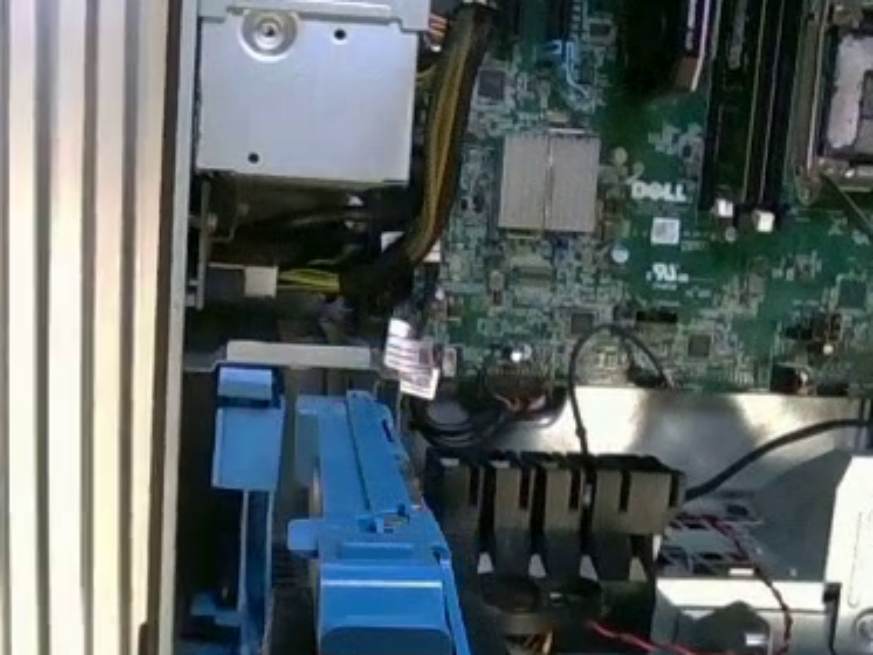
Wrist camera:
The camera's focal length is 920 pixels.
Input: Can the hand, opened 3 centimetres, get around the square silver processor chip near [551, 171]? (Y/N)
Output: N
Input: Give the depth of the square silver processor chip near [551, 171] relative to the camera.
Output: 41.6 centimetres
